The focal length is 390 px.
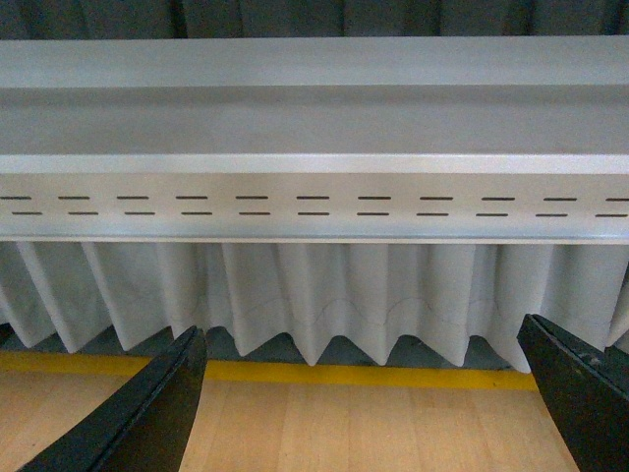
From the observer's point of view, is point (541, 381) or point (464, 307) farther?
point (464, 307)

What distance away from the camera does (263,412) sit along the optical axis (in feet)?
2.393

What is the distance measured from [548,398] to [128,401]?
0.090 meters

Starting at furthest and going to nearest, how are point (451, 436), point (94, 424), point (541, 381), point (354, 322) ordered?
point (354, 322) → point (451, 436) → point (541, 381) → point (94, 424)

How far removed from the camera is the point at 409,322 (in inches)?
31.40

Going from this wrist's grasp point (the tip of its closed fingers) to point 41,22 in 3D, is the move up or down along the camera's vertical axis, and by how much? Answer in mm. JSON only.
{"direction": "up", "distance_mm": 363}

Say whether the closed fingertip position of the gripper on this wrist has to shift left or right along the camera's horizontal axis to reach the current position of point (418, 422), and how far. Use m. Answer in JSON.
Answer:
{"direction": "right", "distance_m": 0.181}

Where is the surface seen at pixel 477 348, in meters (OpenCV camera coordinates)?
(0.349, 0.232, 0.838)

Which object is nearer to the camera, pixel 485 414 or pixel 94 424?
pixel 94 424

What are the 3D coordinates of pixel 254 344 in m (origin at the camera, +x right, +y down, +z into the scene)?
(-0.128, 0.218, 0.822)

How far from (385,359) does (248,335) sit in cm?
28.8

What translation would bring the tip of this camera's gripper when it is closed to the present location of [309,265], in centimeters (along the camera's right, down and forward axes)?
(-1.8, 2.1, 61.0)

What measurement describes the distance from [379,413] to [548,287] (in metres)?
0.398

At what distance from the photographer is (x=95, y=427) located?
6.6 cm

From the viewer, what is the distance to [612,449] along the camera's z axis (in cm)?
7.2

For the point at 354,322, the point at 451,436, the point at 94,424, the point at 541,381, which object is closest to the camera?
the point at 94,424

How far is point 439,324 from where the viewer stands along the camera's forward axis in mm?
754

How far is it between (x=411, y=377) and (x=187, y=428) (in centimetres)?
78.8

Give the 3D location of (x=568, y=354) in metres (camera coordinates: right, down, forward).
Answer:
(0.053, 0.024, 0.081)

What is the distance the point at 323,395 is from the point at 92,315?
1.756 ft

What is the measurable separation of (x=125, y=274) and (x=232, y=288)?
0.223 m

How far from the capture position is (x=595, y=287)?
2.304ft

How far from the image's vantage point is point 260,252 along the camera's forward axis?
2.423 ft

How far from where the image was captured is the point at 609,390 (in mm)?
71

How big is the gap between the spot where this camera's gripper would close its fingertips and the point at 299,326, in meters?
0.688

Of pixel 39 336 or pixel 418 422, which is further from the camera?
pixel 39 336

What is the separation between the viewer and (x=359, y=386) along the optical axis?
786 mm
